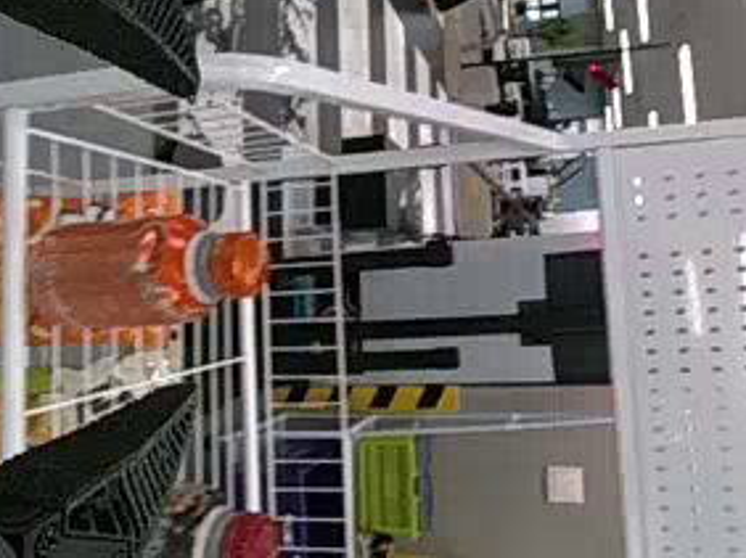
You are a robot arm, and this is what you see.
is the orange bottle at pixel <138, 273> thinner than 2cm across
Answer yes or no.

no

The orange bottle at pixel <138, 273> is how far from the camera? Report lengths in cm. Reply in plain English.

It's 31.2cm away.

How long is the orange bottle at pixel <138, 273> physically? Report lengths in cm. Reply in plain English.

Estimated 13.6cm.

